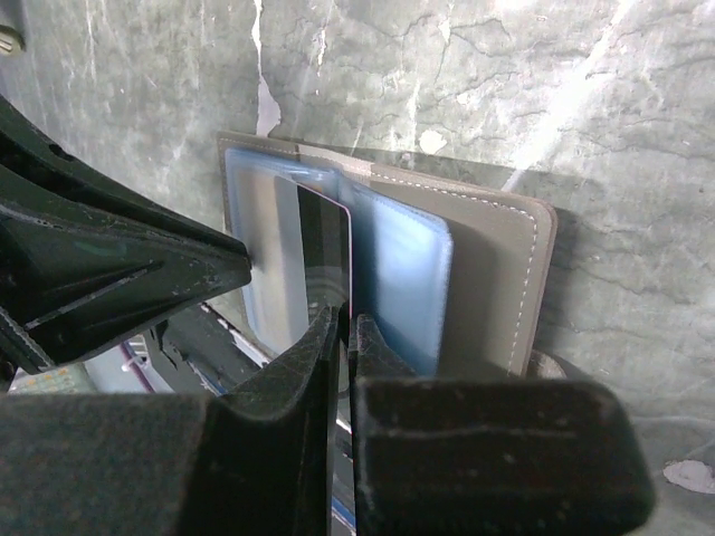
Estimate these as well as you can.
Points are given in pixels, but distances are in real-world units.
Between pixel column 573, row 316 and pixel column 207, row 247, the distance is 135 millimeters.
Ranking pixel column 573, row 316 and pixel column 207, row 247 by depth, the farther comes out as pixel column 207, row 247.
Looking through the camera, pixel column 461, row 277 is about 126 millimeters away.
